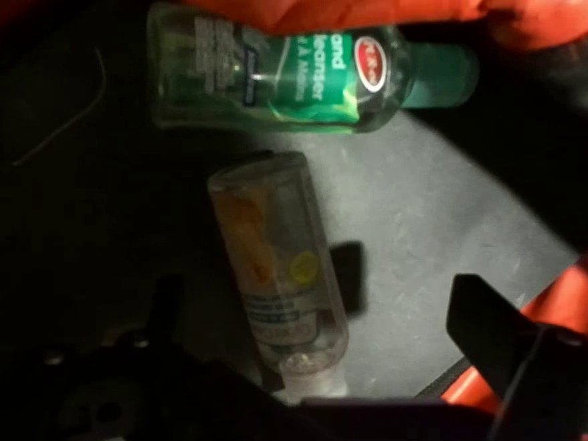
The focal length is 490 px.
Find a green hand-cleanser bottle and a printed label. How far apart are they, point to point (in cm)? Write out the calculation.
Green hand-cleanser bottle: pixel (241, 79), depth ~ 15.1 cm
Printed label: pixel (368, 49), depth ~ 16.0 cm
Difference across the image ~ 4.4 cm
Depth difference = 16.0 - 15.1 = 0.9 cm
Distance = sqrt(difference across the image**2 + depth difference**2) = sqrt(4.4**2 + 0.9**2) = 4.5 cm
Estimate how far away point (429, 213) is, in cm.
20.7
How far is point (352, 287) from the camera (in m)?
0.206
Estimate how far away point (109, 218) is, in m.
0.177
